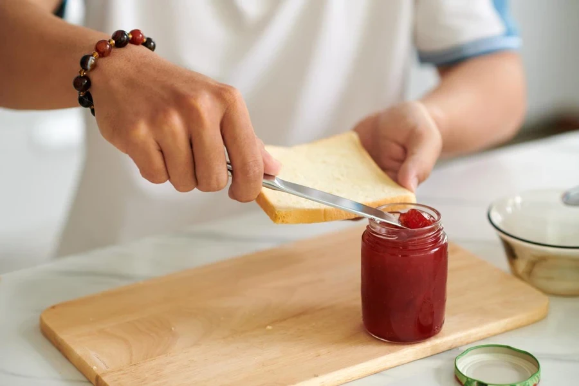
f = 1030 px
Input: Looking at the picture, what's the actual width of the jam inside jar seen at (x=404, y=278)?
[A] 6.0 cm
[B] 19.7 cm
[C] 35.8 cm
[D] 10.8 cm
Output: [A] 6.0 cm
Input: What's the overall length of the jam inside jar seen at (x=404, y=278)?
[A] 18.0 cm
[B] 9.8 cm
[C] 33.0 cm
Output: [B] 9.8 cm
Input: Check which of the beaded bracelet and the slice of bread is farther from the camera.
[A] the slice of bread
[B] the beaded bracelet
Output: [A] the slice of bread
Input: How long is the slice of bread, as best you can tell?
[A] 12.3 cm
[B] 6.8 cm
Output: [A] 12.3 cm
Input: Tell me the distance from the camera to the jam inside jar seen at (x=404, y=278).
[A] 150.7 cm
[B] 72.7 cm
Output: [B] 72.7 cm
